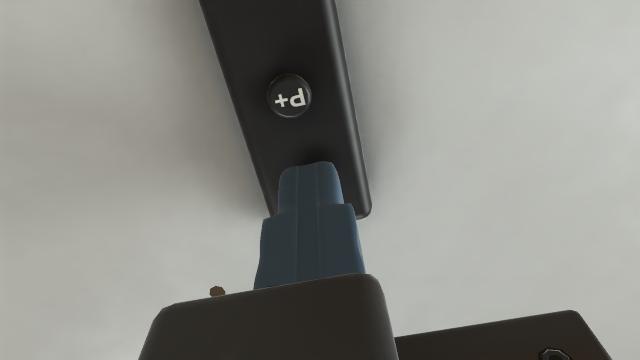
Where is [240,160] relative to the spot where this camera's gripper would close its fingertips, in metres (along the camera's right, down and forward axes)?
(-0.033, -0.015, 0.029)

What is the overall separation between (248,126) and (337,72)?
0.039 m

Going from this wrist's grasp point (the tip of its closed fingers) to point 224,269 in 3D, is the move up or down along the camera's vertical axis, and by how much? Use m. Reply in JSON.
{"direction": "down", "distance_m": 0.041}

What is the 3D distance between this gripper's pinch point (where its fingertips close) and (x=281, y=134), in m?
0.027

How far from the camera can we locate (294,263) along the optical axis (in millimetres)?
106

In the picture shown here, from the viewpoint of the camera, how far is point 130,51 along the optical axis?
0.531 feet

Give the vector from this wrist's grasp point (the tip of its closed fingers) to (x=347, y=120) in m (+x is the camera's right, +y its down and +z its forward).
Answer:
(0.013, -0.029, 0.002)

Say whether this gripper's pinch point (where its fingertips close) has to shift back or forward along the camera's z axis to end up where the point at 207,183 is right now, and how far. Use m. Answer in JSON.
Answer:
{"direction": "forward", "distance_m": 0.034}

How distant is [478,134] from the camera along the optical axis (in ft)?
0.607

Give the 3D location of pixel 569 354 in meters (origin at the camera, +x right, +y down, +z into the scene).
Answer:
(0.037, 0.026, 0.063)

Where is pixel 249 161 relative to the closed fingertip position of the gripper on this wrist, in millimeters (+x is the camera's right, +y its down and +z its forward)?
(-29, -14, 29)

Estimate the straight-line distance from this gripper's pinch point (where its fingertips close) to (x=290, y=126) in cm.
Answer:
2.8

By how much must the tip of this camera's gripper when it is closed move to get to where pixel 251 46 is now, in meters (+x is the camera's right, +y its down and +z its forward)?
(-0.022, -0.052, -0.013)

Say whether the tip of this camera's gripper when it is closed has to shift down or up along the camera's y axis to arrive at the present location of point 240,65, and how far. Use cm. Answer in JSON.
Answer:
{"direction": "up", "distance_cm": 4.6}

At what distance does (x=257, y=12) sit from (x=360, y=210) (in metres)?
0.089

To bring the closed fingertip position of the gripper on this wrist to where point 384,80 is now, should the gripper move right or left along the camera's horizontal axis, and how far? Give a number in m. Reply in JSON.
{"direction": "right", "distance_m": 0.029}

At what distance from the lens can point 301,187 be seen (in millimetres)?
138

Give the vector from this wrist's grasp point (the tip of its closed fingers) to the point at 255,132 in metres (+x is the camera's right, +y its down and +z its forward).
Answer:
(-0.023, -0.024, 0.003)

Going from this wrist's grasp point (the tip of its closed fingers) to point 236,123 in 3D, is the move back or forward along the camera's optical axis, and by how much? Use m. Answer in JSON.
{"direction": "forward", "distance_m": 0.020}

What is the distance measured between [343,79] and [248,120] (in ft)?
0.128
